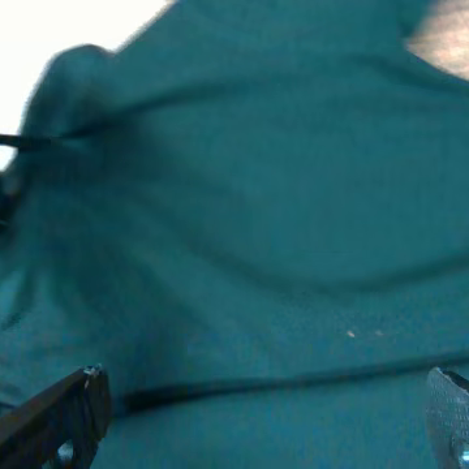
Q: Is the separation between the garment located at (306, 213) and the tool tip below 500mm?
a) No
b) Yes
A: b)
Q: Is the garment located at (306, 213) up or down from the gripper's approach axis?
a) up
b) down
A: b)
